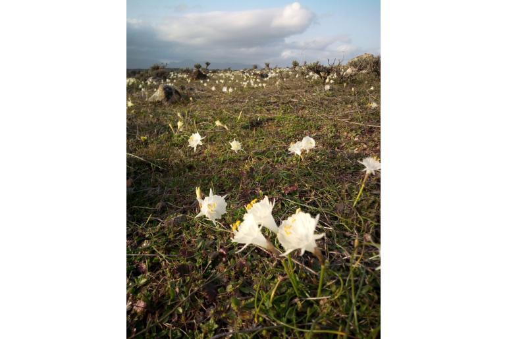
What's the overall length of the gray rock at x=166, y=95 in m? No need to be exact. Just the number.
0.2

how far away is the gray rock at x=166, y=95 from the camera in this shot
[m] No need to be exact. Just the number.
2.2

